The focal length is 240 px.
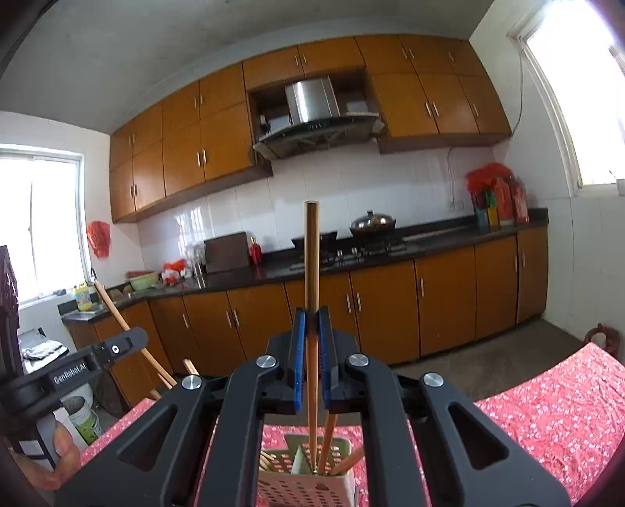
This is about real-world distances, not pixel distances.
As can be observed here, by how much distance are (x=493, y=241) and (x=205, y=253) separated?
2.212m

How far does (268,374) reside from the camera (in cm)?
7.2

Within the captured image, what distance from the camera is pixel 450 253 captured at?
4.108 feet

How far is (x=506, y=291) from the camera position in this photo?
1.222 metres

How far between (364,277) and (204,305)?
3.451 ft

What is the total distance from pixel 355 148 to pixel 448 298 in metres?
1.323

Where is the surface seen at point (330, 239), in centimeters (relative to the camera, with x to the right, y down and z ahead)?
(11.7, -9.2, 156.0)

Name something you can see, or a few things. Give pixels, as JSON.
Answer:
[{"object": "perforated holder", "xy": [309, 486]}, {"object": "red tabletop", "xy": [547, 410]}]

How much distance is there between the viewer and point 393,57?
1.301m

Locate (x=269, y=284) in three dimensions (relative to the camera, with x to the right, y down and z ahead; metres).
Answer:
(-0.254, 0.186, 1.409)

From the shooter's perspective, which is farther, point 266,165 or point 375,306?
point 266,165

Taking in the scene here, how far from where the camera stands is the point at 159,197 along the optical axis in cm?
165.7

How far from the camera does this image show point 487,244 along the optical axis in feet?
3.965

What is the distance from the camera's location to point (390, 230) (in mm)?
1515

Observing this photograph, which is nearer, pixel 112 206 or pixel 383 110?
pixel 383 110

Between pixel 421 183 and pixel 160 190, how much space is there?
2130mm

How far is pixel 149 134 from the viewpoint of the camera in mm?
1603

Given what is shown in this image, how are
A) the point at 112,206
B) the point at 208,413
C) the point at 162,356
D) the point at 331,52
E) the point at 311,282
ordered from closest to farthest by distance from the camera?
the point at 208,413
the point at 311,282
the point at 331,52
the point at 162,356
the point at 112,206
